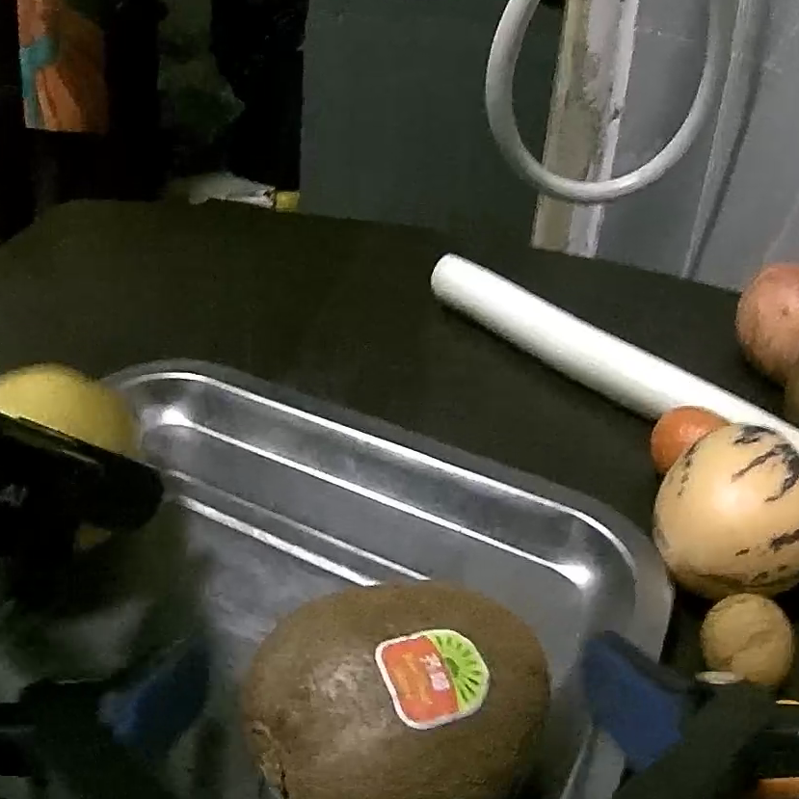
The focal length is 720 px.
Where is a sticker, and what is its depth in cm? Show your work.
Location: (434, 672)
Opposite edges: (419, 632), (452, 721)
Apparent span = sqrt((452 - 419)**2 + (721 - 632)**2) = 95 px
Physical span ~ 1.7 cm
Distance = focal length * physical span / apparent span = 720 * 1.7 / 95 = 12.9 cm
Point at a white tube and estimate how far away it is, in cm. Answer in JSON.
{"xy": [631, 376], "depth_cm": 27.0}
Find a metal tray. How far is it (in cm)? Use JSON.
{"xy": [300, 497], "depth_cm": 22.7}
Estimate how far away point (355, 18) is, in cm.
85.2
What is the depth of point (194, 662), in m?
0.12
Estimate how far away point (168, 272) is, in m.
0.35
